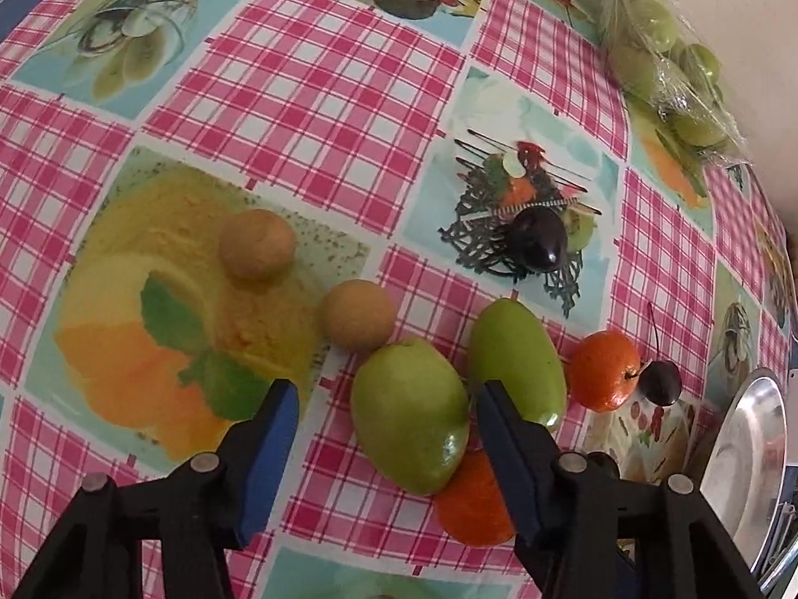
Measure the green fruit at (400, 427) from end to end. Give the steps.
Actual size ≈ 4.0 cm
Opposite edges: (369, 459), (456, 372)
Size in pixels = √((456 - 369)² + (459 - 372)²) = 123 px
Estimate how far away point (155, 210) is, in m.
0.134
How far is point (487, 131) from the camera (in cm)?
18.4
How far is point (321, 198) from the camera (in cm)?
15.4
